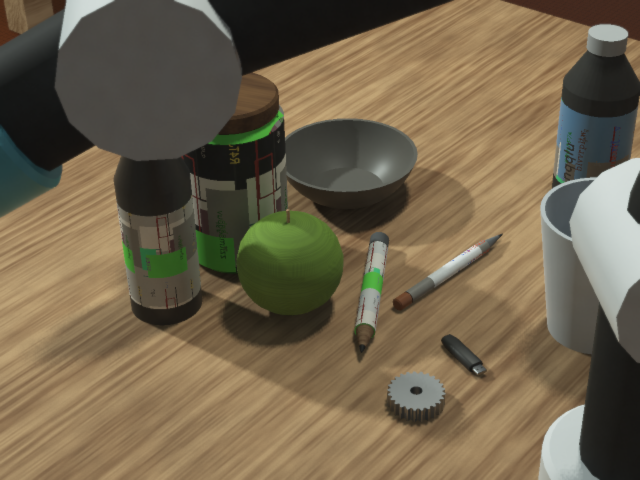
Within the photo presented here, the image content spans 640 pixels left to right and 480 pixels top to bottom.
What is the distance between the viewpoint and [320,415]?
2.603 feet

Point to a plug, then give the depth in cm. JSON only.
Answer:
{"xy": [463, 354], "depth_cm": 82.9}

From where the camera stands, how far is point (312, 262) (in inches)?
33.00

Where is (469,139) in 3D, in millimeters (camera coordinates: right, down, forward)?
(134, -90, 1080)

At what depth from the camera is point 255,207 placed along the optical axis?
2.906 ft

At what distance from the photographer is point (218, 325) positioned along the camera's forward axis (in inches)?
34.33

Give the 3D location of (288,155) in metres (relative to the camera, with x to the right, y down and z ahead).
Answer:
(-0.026, -0.071, 1.013)

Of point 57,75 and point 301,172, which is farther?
point 301,172

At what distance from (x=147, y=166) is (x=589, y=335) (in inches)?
12.63

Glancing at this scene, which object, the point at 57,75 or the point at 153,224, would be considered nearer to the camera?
the point at 57,75

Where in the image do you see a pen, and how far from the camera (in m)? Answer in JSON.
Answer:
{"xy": [444, 273], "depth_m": 0.903}

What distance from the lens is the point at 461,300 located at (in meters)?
0.890

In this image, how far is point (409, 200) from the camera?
1.001 metres

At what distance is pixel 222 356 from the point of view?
0.844 m

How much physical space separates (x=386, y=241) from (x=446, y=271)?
0.056 m

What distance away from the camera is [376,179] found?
1021 mm

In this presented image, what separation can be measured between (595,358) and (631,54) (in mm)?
623

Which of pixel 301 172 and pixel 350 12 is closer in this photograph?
pixel 350 12

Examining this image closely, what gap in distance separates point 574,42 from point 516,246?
37.2cm
